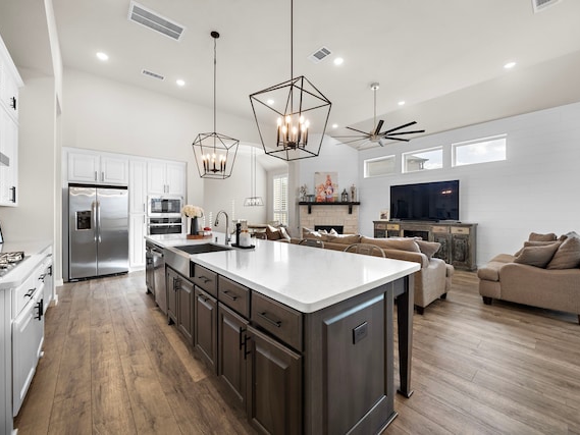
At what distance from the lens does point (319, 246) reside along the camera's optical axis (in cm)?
322

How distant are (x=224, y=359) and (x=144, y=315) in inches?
78.1

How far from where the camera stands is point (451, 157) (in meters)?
6.16

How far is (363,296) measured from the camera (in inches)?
52.9

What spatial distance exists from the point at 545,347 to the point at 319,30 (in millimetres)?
4320

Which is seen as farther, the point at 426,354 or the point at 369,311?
the point at 426,354

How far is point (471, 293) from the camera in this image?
13.1ft

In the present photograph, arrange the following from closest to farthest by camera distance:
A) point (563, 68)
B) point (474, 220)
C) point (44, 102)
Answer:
point (44, 102) → point (563, 68) → point (474, 220)

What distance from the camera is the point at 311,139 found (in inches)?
308

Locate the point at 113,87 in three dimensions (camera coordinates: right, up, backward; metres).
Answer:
(-3.35, 2.48, -4.95)

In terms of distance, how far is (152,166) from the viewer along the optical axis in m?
5.43

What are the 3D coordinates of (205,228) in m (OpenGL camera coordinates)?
(-1.22, -0.16, -3.75)

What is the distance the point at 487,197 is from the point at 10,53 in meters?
8.07

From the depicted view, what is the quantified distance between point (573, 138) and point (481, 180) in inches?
58.6

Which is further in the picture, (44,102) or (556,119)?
(556,119)

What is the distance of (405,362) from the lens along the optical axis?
1.75 meters

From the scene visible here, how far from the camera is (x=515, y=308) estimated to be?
133 inches

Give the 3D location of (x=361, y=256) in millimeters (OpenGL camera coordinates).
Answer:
(577, -314, -2100)

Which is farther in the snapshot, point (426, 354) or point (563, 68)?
point (563, 68)

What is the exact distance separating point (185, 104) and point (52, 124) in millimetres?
2822

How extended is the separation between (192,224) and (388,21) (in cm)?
362

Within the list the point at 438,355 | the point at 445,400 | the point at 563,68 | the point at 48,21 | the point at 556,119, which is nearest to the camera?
the point at 445,400

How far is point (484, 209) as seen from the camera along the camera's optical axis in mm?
5620
